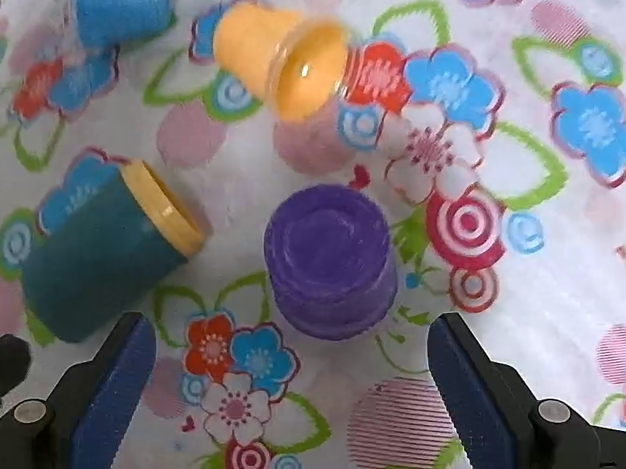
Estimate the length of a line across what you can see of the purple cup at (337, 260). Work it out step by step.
Physical size ≈ 5.2 cm
Edges: (268, 277), (393, 248)
Apparent size = √((393 - 268)² + (277 - 248)²) = 128 px
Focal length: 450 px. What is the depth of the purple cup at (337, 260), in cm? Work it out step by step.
Depth = focal length × physical size / apparent size = 450 × 5.2 / 128 = 18.3 cm
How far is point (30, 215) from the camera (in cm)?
30.9
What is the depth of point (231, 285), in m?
0.26
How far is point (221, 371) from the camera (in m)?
0.24
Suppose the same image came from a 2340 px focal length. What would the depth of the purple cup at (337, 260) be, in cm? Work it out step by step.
Depth = focal length × physical size / apparent size = 2340 × 5.2 / 128 = 95.1 cm
